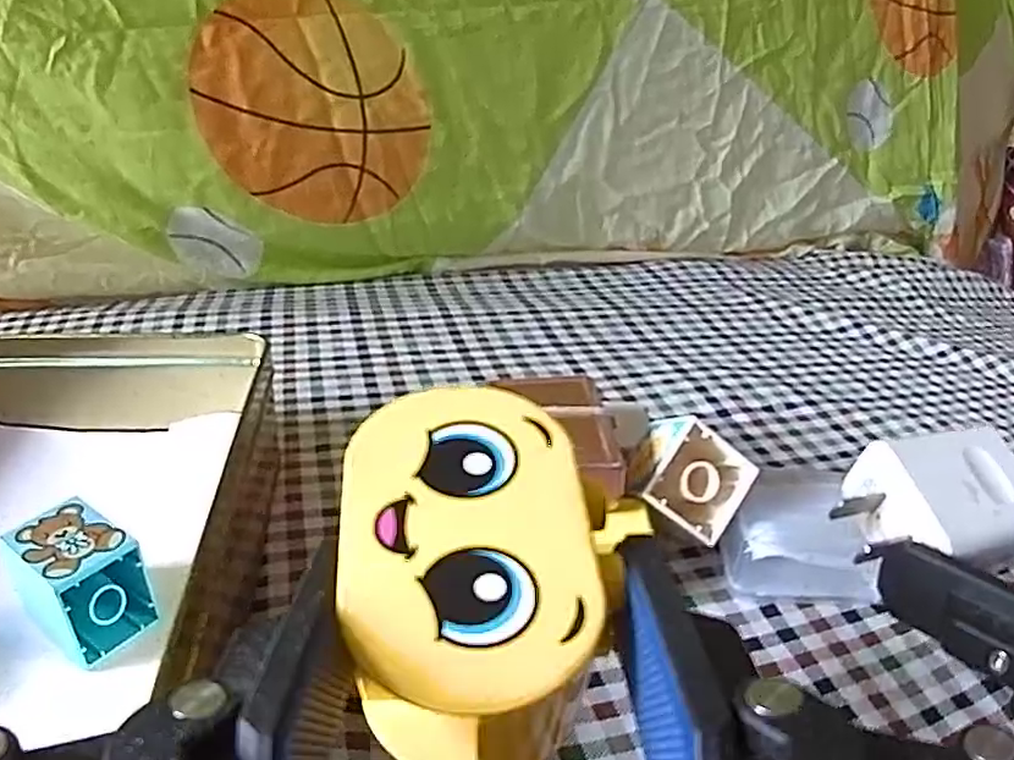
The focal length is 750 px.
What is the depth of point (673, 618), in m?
0.093
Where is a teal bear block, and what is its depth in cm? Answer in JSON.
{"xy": [87, 582], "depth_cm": 17.7}
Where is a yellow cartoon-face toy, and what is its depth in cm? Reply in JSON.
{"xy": [463, 572], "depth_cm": 10.3}
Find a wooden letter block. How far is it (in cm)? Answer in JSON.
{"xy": [695, 483], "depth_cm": 23.4}
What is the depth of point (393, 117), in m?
0.454
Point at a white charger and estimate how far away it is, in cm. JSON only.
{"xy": [953, 502], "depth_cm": 14.3}
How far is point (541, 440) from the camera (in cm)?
12.3
